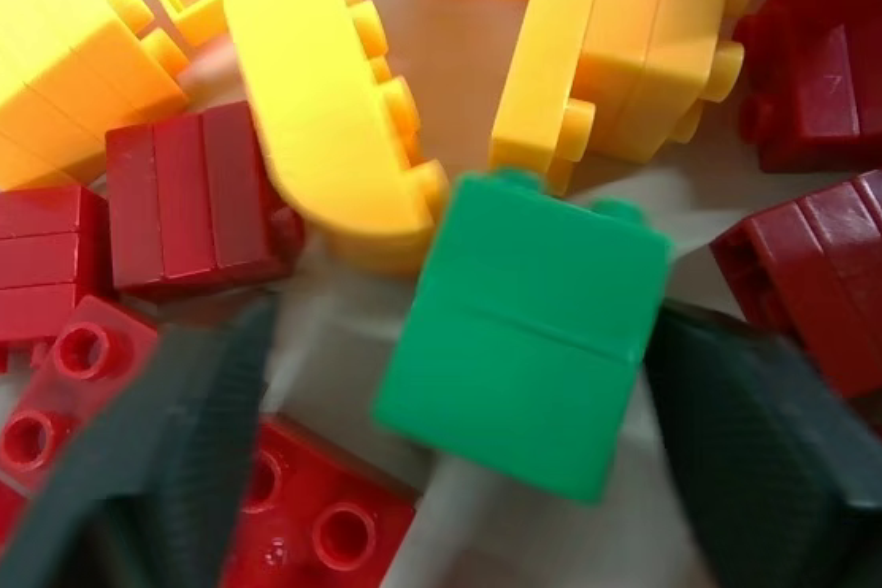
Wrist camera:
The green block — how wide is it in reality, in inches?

The green block has a width of 1.2 inches.

